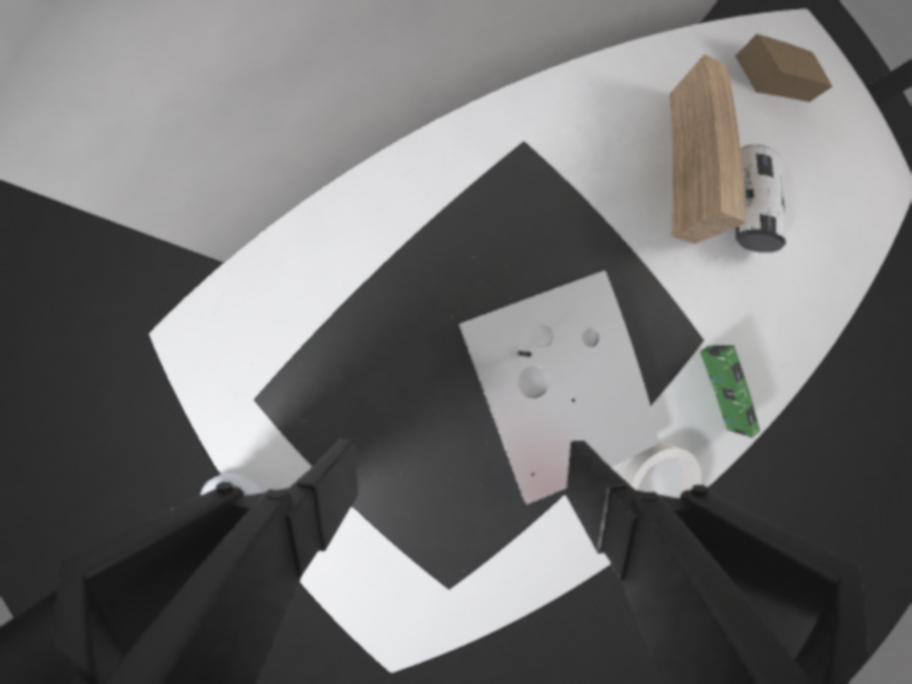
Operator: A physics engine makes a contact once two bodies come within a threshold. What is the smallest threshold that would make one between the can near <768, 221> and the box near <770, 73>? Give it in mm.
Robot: 169 millimetres
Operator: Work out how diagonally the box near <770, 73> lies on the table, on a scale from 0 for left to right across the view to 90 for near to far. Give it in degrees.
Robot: 14°
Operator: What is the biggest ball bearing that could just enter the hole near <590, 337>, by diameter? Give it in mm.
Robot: 18 millimetres
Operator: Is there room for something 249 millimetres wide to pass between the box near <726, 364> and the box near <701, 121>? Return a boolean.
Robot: false
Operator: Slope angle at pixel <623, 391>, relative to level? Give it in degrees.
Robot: 0°
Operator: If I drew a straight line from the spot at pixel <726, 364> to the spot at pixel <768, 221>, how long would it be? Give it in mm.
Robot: 169 millimetres
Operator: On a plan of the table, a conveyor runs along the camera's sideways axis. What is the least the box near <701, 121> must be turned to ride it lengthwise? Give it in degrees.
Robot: 79°
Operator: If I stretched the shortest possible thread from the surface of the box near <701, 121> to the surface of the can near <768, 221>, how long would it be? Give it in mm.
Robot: 48 millimetres
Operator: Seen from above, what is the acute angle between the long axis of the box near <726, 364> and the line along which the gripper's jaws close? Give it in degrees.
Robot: 62°
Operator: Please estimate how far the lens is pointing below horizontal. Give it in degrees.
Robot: 89°
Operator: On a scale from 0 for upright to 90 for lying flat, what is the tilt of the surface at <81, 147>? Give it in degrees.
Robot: 0°
